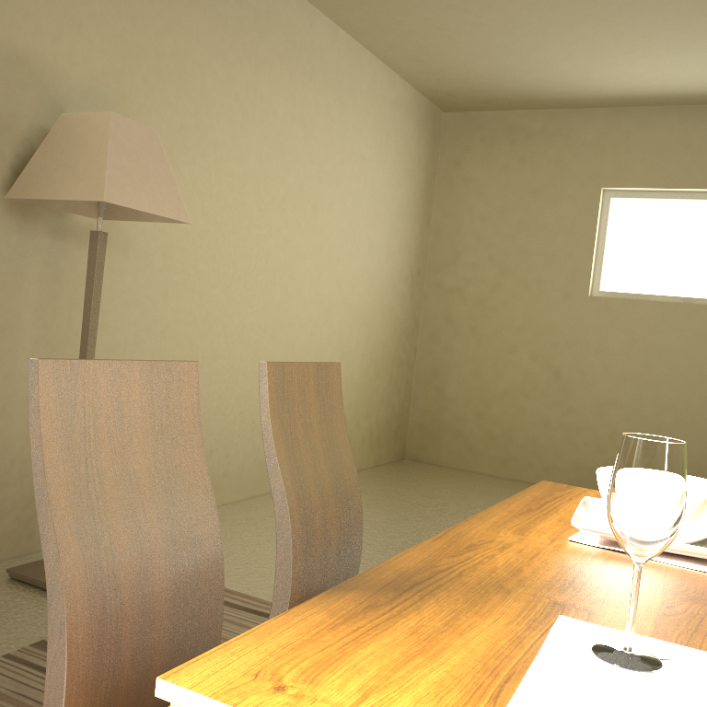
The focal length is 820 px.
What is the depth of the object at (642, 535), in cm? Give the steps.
Edges: (656, 435), (622, 668)
True span ≈ 24.3 cm
Span in pixels = √((656 - 622)² + (668 - 435)²) = 235 px
Depth = focal length × true span / span in pixels = 820 × 24.3 / 235 = 84.8 cm
